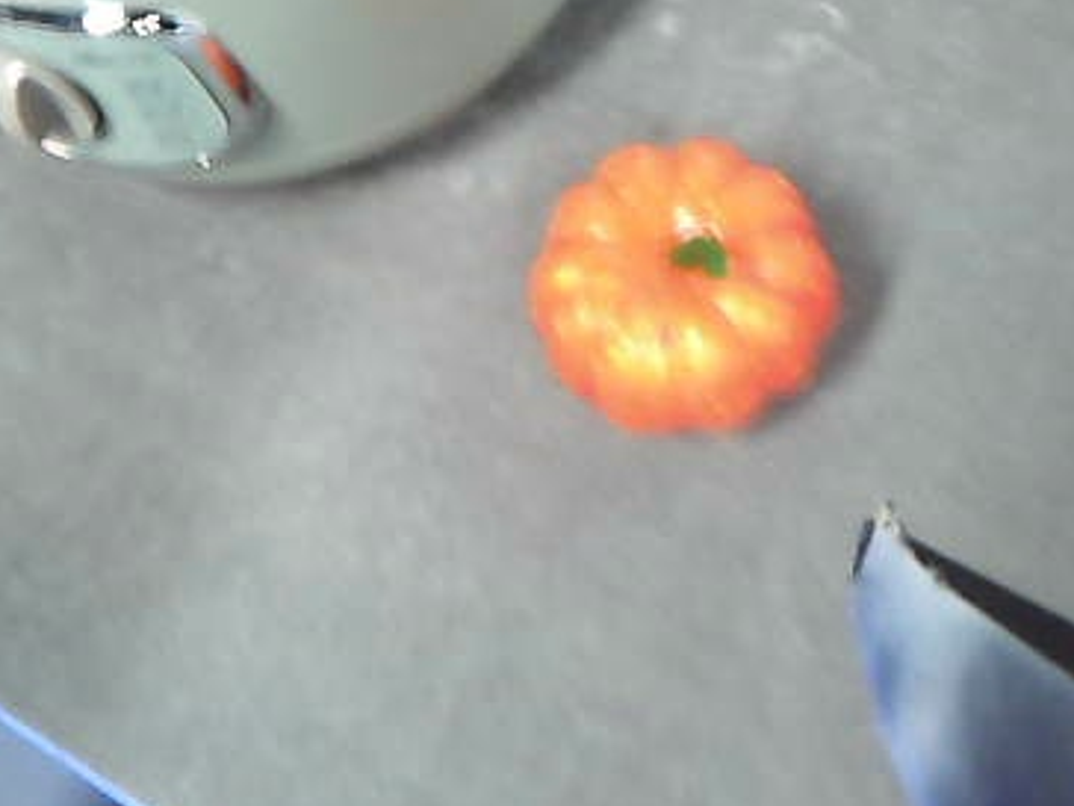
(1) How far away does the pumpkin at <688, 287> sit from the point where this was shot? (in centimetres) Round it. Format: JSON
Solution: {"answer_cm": 35}
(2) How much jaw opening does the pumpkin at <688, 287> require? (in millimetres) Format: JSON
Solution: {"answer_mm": 83}
